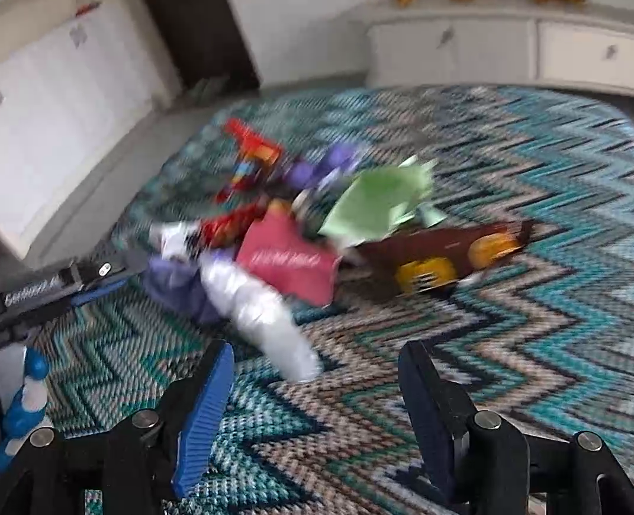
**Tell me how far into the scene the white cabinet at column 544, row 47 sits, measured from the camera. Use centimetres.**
91.7 centimetres.

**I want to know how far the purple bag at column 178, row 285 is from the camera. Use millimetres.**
246 millimetres.

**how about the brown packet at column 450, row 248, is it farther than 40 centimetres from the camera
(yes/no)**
No.

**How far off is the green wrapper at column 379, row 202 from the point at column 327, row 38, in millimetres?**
1482 millimetres.

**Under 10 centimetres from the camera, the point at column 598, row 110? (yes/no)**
No.

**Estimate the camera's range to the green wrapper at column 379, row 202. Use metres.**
0.222 metres.

